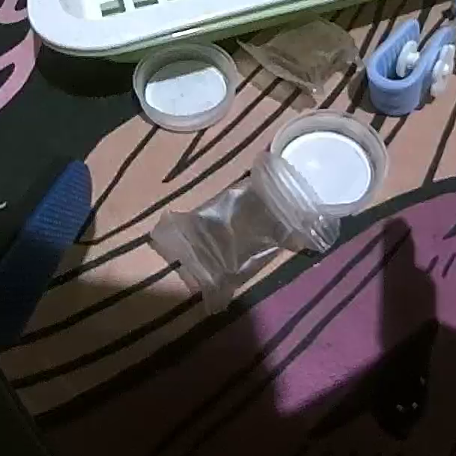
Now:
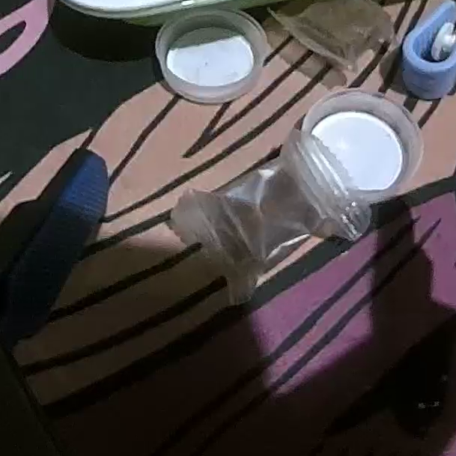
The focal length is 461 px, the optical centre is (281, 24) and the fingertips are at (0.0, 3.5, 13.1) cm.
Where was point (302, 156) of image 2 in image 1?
[270, 175]
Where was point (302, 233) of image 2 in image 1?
[270, 246]
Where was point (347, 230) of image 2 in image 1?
[316, 242]
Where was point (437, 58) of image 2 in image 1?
[402, 76]
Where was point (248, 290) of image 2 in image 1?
[224, 301]
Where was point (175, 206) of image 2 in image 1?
[155, 227]
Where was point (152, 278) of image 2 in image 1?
[138, 293]
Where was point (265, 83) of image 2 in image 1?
[237, 110]
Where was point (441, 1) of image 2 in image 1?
[405, 20]
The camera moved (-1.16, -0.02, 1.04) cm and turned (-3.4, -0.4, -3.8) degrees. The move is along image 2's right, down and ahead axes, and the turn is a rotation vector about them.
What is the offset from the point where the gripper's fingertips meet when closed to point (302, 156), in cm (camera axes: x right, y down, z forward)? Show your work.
In image 1: (270, 175)
Lens distortion: small
Corrected for the turn = (270, 175) rotated by (3.4, 0.4, 3.8) degrees = (264, 144)
Shift in x = 264 - 302 = -38 px
Pixels from centre = 264 - 281 = -17 px
Depth = (focal length * move right - pixels from centre * move ahead) / shift = (461 * (-1.16) - (-17) * 1.04) / (-38) = (-534.76 - (-17.68)) / (-38) = -517.08 / (-38) = 13.6 cm
Right of the camera = (x - centre x) * depth / focal length = (302 - 281) * 13.6 / 461 = 0.6 cm
Down from the camera = (y - centre y) * depth / focal length = (156 - 24) * 13.6 / 461 = 3.9 cm
Offset = (right, down, depth) - fingertips = (0.6, 3.9, 13.6) - (0.0, 3.5, 13.1) = (0.6, 0.4, 0.5) cm
Is that point where the fingertips would close? yes
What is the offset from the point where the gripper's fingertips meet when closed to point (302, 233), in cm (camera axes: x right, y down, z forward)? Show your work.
In image 1: (270, 246)
Lens distortion: large, but it has little effect on this depth
Corrected for the turn = (270, 246) rotated by (3.4, 0.4, 3.8) degrees = (260, 212)
Shift in x = 260 - 302 = -42 px
Pixels from centre = 260 - 281 = -21 px
Depth = (focal length * move right - pixels from centre * move ahead) / shift = (461 * (-1.16) - (-21) * 1.04) / (-42) = (-534.76 - (-21.84)) / (-42) = -512.92 / (-42) = 12.2 cm
Right of the camera ≈ 0.6 cm
Down from the camera ≈ 6.0 cm
Offset = (right, down, depth) - fingertips = (0.6, 6.0, 12.2) - (0.0, 3.5, 13.1) = (0.6, 2.5, -0.9) cm
Is that point where the fingertips would close? no
